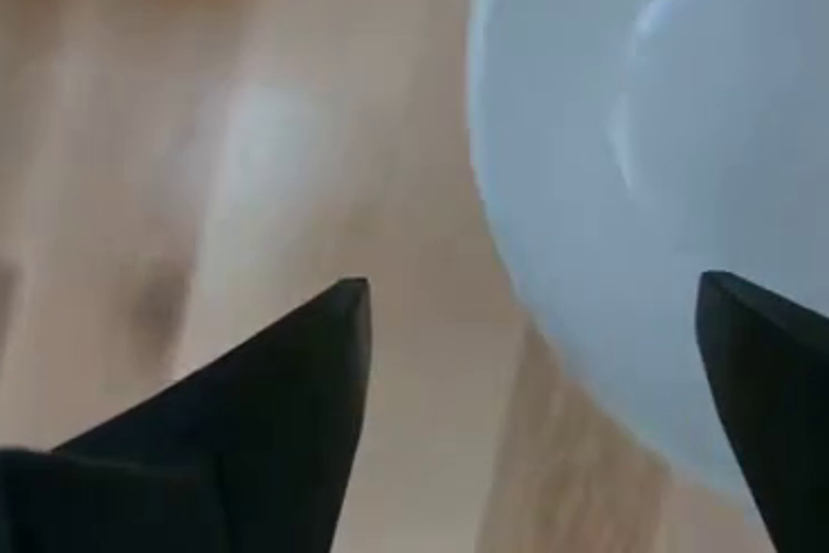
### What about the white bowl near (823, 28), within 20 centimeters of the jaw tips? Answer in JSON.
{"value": true}

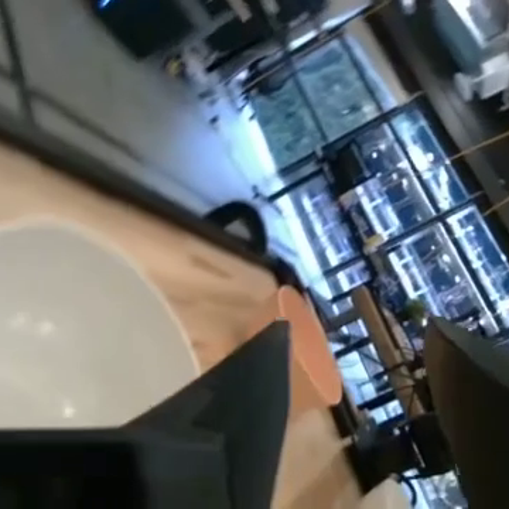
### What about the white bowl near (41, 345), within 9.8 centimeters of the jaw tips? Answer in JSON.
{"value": false}

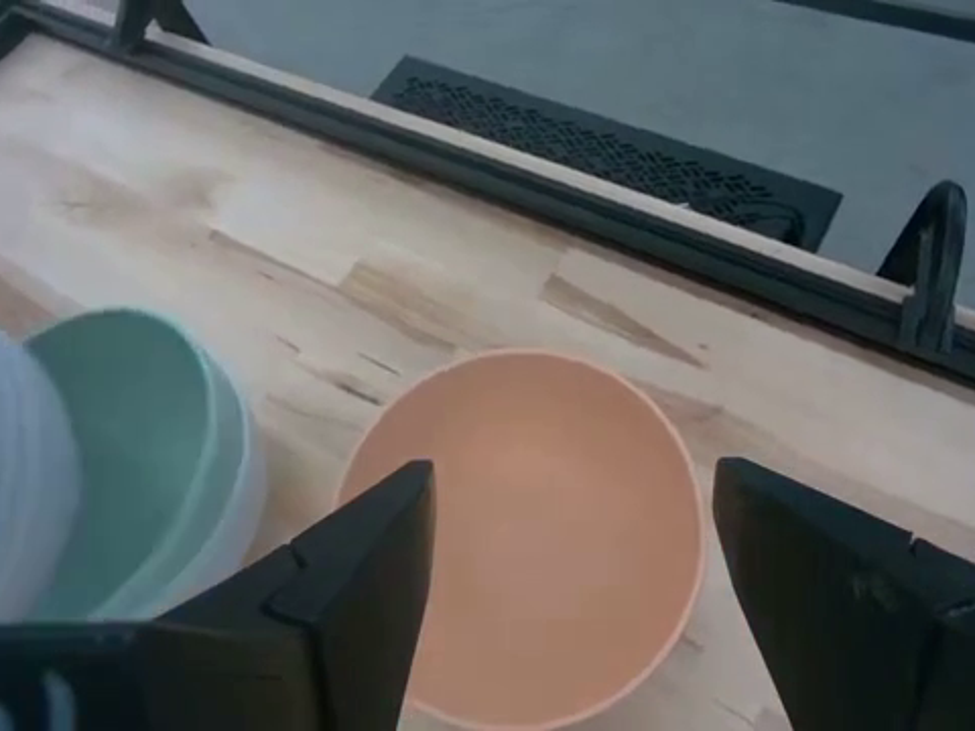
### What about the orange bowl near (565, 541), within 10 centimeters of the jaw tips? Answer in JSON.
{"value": false}

